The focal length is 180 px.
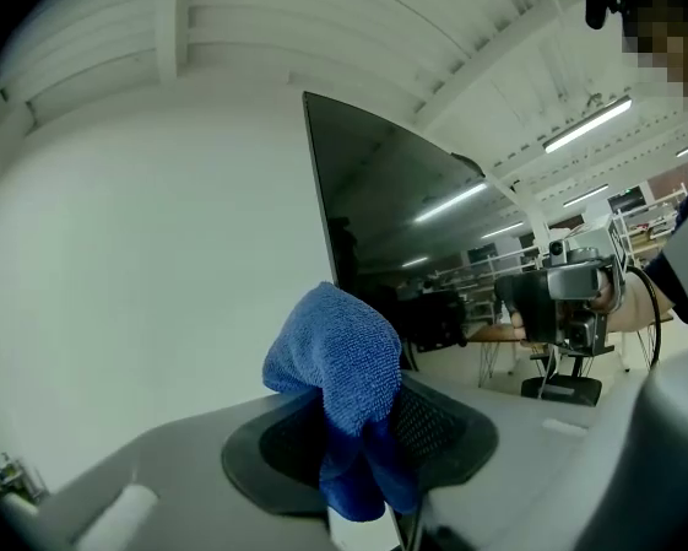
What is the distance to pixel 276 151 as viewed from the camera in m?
0.680

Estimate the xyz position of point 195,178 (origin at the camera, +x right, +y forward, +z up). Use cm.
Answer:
(-51.6, 51.7, 33.9)

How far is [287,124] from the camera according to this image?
74.1 cm

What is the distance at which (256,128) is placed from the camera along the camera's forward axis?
668 millimetres

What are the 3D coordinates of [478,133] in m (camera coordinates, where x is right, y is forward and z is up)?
(1.404, 1.424, 1.555)

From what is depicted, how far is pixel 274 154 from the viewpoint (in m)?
0.672

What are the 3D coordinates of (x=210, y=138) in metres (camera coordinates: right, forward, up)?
(-0.542, 0.569, 0.554)

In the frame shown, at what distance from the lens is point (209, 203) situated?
0.520m

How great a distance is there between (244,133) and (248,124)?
0.068 m

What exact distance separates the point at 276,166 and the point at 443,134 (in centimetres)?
181.0

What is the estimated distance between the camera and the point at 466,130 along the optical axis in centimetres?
141.2

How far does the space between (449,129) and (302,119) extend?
1542mm

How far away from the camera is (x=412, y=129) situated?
122.4 centimetres

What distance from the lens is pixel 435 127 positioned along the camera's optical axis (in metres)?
1.210

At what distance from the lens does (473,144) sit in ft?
5.242

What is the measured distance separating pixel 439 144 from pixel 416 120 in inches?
11.70
